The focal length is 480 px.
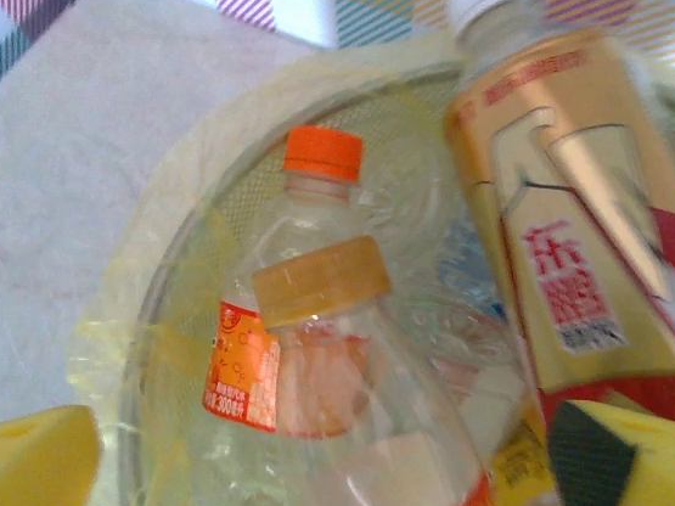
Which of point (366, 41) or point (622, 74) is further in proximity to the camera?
point (366, 41)

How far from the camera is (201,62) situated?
1.878 ft

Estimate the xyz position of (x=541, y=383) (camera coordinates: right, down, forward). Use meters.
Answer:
(0.060, 0.038, 0.143)

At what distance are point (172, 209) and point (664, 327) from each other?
158mm

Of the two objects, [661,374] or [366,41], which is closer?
[661,374]

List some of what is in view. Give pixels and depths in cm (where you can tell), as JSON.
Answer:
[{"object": "gold-labelled white-capped bottle", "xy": [553, 224], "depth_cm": 14.1}, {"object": "clear orange-capped bottle", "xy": [299, 234]}, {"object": "clear yellow-capped bottle", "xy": [347, 382]}]

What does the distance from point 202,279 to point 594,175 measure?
0.133 metres

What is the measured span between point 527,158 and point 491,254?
0.033 meters

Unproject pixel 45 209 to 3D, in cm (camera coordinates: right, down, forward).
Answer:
(-32.3, -4.8, 51.1)

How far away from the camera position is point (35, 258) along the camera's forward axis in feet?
1.610

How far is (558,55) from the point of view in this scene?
145 mm

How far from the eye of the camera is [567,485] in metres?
0.090

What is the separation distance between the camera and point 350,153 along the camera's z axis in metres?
0.182

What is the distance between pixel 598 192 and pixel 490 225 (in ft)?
0.110

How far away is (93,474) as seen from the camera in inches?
3.57

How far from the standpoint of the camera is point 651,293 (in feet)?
0.412

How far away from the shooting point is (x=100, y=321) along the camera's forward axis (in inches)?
6.30

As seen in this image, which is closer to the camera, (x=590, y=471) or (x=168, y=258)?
(x=590, y=471)
